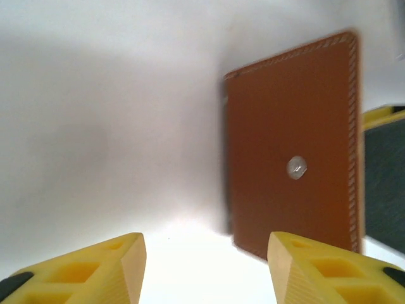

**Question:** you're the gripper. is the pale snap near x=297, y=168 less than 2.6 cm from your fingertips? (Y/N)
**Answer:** N.

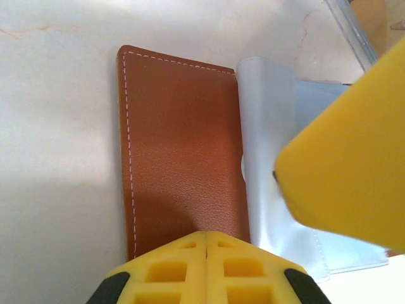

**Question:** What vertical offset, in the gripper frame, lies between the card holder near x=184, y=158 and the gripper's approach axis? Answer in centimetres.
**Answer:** About 2.5 cm up.

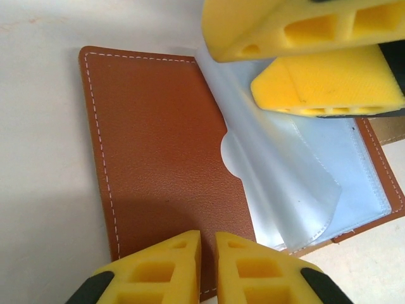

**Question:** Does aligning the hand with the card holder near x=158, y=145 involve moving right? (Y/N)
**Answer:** N.

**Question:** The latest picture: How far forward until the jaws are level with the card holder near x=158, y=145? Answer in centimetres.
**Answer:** About 2.2 cm.

